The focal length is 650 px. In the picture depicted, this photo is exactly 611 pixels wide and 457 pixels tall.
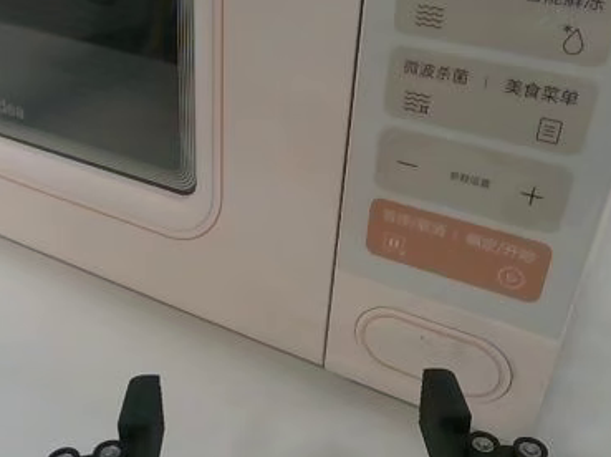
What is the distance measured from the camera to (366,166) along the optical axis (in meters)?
0.221

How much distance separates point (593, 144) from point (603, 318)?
0.183m

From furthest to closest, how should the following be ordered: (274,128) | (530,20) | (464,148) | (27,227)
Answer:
(27,227) > (274,128) > (464,148) > (530,20)

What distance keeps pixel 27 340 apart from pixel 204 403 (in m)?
0.092

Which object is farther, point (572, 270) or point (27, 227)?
point (27, 227)

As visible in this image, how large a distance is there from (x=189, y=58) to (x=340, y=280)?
0.100 metres

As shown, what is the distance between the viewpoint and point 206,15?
0.224 m

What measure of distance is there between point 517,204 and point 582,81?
4.2 cm

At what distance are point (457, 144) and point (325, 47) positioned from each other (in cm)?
5.2

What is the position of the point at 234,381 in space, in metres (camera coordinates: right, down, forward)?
(-0.031, 0.066, 0.285)

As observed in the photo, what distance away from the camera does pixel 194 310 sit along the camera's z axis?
11.68 inches

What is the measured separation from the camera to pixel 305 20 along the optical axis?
0.206m

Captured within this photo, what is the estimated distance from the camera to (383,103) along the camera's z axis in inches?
8.17

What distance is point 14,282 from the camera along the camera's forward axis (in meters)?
0.331

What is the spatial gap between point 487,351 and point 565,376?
8.9 cm

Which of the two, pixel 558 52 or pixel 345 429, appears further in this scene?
pixel 345 429

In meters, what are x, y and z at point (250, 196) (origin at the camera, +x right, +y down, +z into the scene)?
(-0.021, -0.013, 0.250)

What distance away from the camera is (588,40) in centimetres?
17.4

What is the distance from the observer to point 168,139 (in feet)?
0.856

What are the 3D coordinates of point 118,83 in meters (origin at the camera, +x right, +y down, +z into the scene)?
(-0.077, -0.059, 0.260)

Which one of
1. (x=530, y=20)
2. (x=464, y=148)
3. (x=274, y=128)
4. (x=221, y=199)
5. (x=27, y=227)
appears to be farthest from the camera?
(x=27, y=227)

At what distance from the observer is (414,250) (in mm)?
229

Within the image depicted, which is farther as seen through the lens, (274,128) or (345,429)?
(345,429)
